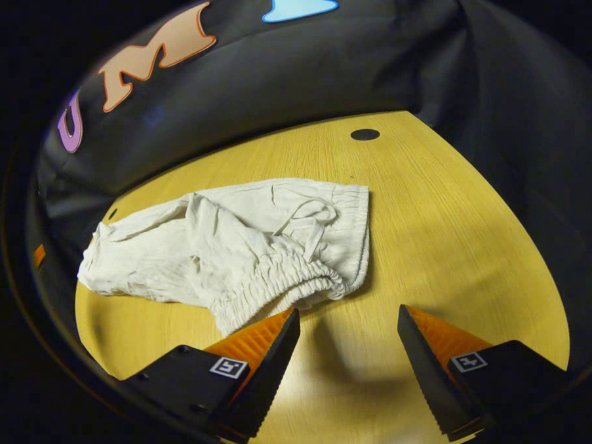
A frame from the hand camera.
what is distance of the point at column 286, row 96 to the camera
[cm] That's 38.5 cm.
The point at column 316, row 71 or the point at column 210, row 209: which one is nearer the camera? The point at column 210, row 209.
How far away from the viewer does the point at column 471, row 110 sit? [cm] I'd estimate 32.9 cm.
depth of the point at column 509, row 286
[cm] Maybe 10.7 cm.
Camera-to-point at column 427, row 114 range? [cm] Somewhere near 38.8 cm.
